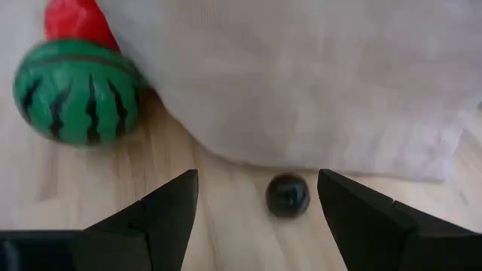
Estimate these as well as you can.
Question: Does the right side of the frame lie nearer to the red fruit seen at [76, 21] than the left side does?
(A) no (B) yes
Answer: A

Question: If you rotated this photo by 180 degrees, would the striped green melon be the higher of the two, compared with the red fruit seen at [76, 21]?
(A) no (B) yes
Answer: B

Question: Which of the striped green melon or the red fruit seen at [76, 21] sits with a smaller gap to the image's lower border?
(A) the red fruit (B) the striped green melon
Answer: B

